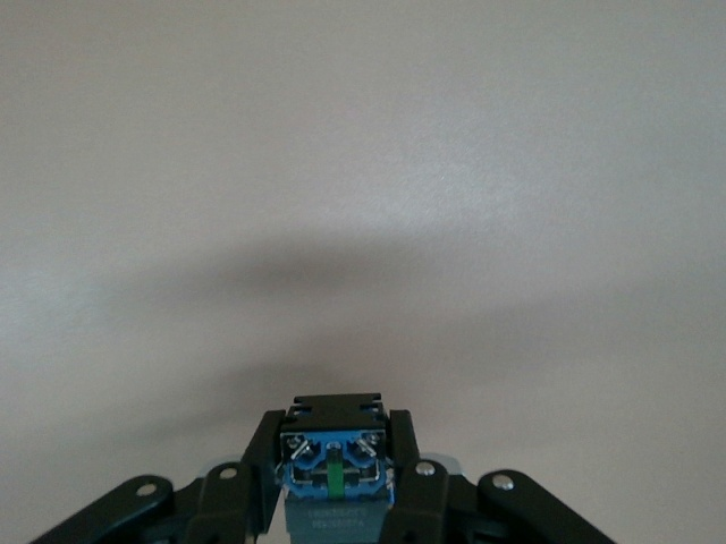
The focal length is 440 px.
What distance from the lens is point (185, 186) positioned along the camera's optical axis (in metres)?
0.239

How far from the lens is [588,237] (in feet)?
0.784

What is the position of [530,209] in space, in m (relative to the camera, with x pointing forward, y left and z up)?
(0.238, -0.089, 0.035)

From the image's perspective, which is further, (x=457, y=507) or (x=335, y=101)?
(x=335, y=101)

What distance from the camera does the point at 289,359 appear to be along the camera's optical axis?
0.808 ft

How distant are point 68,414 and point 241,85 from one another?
21.0 cm

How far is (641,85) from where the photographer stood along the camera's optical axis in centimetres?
23.1

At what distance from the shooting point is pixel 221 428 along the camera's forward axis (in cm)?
25.0

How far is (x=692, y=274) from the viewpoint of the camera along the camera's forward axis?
24.0 cm

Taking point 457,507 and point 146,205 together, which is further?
point 146,205

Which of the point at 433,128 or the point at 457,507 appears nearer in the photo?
the point at 457,507

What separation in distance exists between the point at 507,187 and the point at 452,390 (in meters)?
0.116

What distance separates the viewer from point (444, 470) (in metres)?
0.117

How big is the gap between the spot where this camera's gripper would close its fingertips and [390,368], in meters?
0.086

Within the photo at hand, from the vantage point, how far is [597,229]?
0.239 meters

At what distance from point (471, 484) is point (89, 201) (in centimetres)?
23.9

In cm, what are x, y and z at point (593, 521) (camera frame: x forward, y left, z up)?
(25.3, -13.3, -14.4)

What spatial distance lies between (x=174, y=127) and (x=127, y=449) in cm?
18.5

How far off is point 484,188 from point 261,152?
0.122 m

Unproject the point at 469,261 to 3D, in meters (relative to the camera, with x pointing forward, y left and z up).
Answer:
(0.241, -0.057, 0.007)

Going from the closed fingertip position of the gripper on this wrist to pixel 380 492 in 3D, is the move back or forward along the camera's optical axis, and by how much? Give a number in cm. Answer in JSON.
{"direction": "back", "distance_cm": 2.6}

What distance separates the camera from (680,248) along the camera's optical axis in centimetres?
23.9

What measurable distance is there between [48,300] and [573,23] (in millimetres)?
324

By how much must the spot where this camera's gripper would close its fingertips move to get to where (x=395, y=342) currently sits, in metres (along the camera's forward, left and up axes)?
(0.081, -0.027, 0.021)

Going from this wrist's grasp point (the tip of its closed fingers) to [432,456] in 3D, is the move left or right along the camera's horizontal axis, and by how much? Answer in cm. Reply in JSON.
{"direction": "right", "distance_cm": 4.9}
